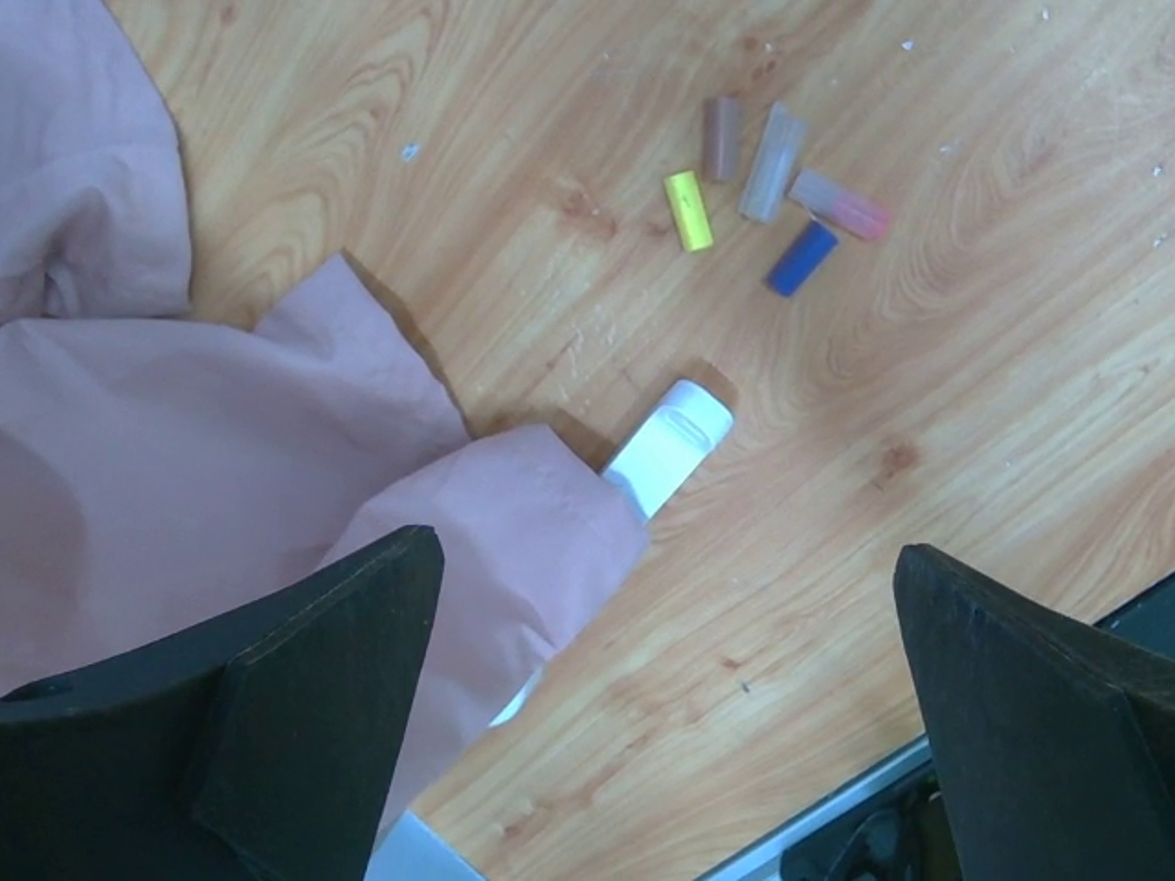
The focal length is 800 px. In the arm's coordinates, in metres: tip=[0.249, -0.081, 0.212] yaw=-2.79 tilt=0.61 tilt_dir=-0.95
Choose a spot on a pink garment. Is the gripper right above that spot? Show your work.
Pink garment: at (41, 441)
Where the gripper would land: (756, 359)
Error right in the picture: about -0.300 m
Error up in the picture: about -0.038 m
Picture right, in the arm's axes = (cos(yaw), sin(yaw)) = (cos(-2.79), sin(-2.79)) = (-0.939, -0.344)
Picture up, in the arm's axes = (-sin(yaw), cos(yaw)) = (0.344, -0.939)
Move = error right * picture right + error up * picture up = -0.300 * (-0.939, -0.344) + (-0.038) * (0.344, -0.939) = (0.269, 0.139) m
New position = tip + move = (0.249, -0.081) + (0.269, 0.139) = (0.518, 0.058) m
Distance to move = sqrt(0.269^2 + 0.139^2) = 0.303 m
Lined up (within 0.02 m)? 0.303 >= 0.02, so no
